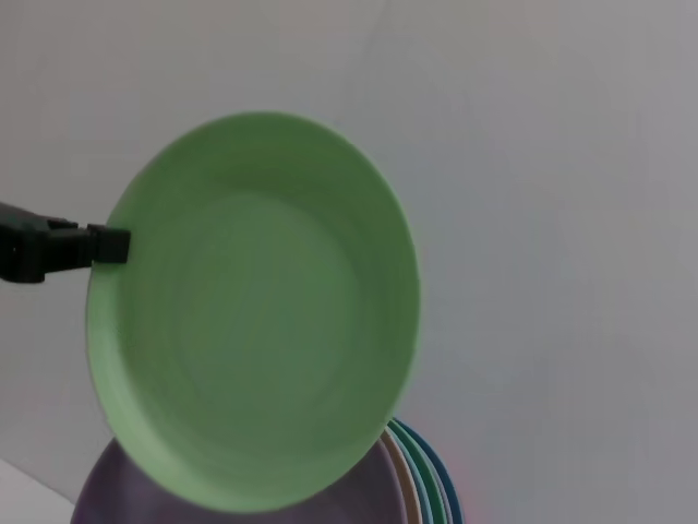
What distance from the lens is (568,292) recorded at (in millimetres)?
542

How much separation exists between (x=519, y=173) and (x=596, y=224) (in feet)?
0.258

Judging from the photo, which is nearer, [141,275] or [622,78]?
[141,275]

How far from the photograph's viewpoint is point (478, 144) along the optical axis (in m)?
0.598

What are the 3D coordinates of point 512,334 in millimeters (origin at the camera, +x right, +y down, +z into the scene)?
(128, 59, 545)

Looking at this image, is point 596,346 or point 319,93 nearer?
point 596,346

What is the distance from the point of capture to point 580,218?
554mm

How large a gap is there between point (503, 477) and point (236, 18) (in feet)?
1.656

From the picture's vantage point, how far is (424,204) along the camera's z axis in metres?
0.598

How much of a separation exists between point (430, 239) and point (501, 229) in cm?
6.2

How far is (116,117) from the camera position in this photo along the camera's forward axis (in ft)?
2.280

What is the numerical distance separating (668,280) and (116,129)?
0.544 metres

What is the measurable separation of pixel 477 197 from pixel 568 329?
0.139 meters

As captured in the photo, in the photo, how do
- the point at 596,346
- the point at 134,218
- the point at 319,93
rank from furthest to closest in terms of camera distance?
the point at 319,93 → the point at 596,346 → the point at 134,218

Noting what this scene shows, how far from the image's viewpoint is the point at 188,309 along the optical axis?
1.085 feet

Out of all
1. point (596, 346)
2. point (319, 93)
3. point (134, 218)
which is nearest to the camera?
point (134, 218)

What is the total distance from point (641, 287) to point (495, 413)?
15.2 cm

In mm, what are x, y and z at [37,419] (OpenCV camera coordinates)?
(-312, 153, 654)

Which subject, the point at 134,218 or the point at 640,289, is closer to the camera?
the point at 134,218

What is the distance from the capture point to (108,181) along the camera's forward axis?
2.228ft

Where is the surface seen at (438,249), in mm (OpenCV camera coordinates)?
(73, -13, 583)

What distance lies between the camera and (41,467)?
643mm

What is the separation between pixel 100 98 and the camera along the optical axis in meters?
0.703
